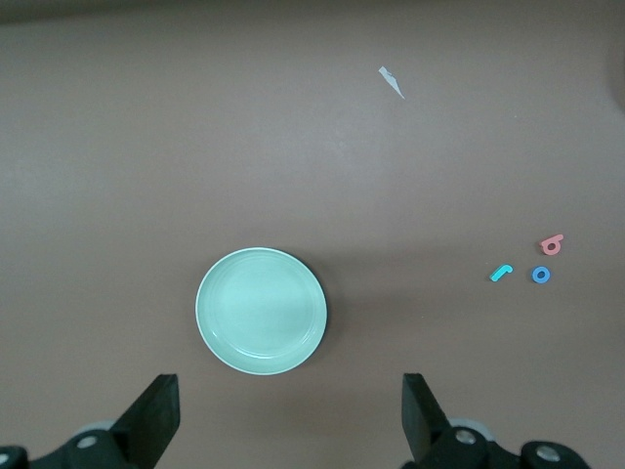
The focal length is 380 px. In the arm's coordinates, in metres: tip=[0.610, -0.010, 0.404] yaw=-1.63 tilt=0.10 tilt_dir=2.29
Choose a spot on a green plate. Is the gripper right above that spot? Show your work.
Green plate: pixel (261, 312)
Where the gripper would land: (328, 237)
Gap right in the image ≈ -0.104 m
Gap up in the image ≈ -0.115 m
Image right, in the arm's axes = (cos(yaw), sin(yaw)) = (cos(-1.63), sin(-1.63)) = (-0.059, -0.998)
Image up, in the arm's axes = (-sin(yaw), cos(yaw)) = (0.998, -0.059)
Move = gap right · image right + gap up · image up = -0.104 · (-0.059, -0.998) + (-0.115) · (0.998, -0.059) = (-0.109, 0.111) m
Goal = tip + move = (0.610, -0.010) + (-0.109, 0.111) = (0.501, 0.101) m
Distance to move = √((-0.109)² + 0.111²) = 0.156 m
Lined up (within 0.02 m)? 0.156 ≥ 0.02, so no
